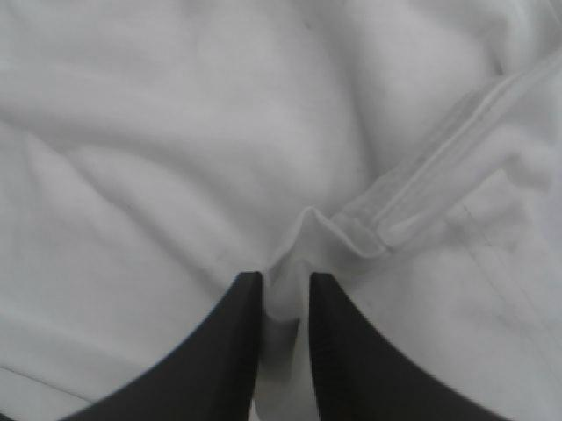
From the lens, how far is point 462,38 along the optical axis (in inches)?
5.09

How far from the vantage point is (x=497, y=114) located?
119mm

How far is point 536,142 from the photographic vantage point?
0.120 meters

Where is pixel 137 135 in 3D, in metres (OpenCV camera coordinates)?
(-0.059, -0.023, 0.180)

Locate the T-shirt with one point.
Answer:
(290, 264)

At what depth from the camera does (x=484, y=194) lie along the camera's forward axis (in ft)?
0.417

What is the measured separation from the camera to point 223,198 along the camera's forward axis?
6.72 inches

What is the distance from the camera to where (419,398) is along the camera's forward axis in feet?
0.214

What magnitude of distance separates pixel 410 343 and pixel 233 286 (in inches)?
2.65

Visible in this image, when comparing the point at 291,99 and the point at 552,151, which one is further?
the point at 291,99

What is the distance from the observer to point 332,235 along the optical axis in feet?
0.463

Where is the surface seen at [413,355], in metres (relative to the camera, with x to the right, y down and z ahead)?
(0.043, 0.053, 0.140)

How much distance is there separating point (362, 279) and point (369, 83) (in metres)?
0.063

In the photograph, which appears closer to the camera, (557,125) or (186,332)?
(557,125)

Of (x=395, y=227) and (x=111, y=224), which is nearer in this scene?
(x=395, y=227)

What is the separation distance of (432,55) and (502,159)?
0.119ft

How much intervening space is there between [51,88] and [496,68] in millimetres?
173

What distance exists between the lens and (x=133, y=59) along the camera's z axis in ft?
0.567
